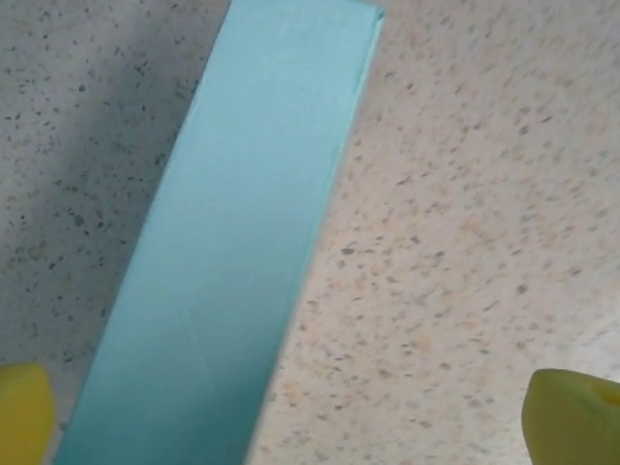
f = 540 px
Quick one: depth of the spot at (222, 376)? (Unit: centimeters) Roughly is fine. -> Estimated at 13 centimeters.
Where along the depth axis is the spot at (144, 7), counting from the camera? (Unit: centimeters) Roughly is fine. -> 25 centimeters.
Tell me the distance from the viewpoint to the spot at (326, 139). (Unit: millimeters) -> Looks like 135 millimeters.
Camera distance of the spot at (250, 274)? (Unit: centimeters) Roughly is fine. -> The depth is 13 centimeters.
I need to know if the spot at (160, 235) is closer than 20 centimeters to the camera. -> yes
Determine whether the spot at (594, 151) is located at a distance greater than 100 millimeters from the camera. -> yes
